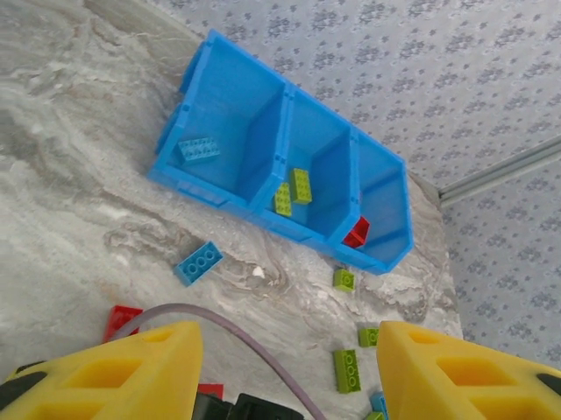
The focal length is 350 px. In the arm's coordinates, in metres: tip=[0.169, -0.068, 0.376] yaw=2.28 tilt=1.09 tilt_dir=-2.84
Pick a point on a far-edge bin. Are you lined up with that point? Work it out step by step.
Far-edge bin: at (211, 185)
Going straight down, the gripper lands at: (77, 380)
Gap right in the image ≈ 0.095 m
Gap up in the image ≈ 0.246 m
Image right, in the arm's axes = (cos(yaw), sin(yaw)) = (cos(2.28), sin(2.28)) = (-0.651, 0.759)
Image up, in the arm's axes = (-sin(yaw), cos(yaw)) = (-0.759, -0.651)
Move = gap right × image right + gap up × image up = 0.095 × (-0.651, 0.759) + 0.246 × (-0.759, -0.651) = (-0.249, -0.088) m
Target = tip + move = (0.169, -0.068) + (-0.249, -0.088) = (-0.080, -0.156) m
Distance to move = √((-0.249)² + (-0.088)²) = 0.264 m
Lined up (within 0.02 m)? 0.264 ≥ 0.02, so no
